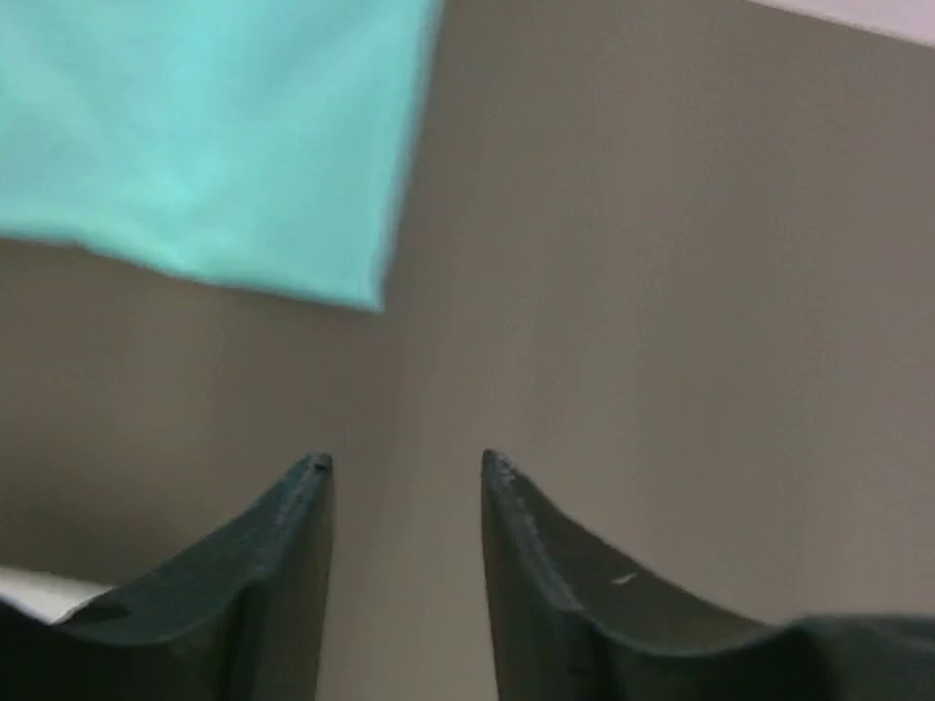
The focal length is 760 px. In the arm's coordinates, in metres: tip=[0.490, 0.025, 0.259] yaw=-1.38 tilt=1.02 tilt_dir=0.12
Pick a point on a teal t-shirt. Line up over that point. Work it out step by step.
Teal t-shirt: at (180, 91)
Where the gripper would land: (354, 478)
Offset right in the picture: about -0.088 m
Offset up in the picture: about 0.184 m
Picture right, in the arm's axes = (cos(yaw), sin(yaw)) = (cos(-1.38), sin(-1.38)) = (0.190, -0.982)
Picture up, in the arm's axes = (-sin(yaw), cos(yaw)) = (0.982, 0.190)
Move = offset right * picture right + offset up * picture up = -0.088 * (0.190, -0.982) + 0.184 * (0.982, 0.190) = (0.164, 0.121) m
New position = tip + move = (0.490, 0.025) + (0.164, 0.121) = (0.654, 0.146) m
Length of the move = sqrt(0.164^2 + 0.121^2) = 0.204 m
Lined up before the move (within 0.02 m)? 0.204 >= 0.02, so no
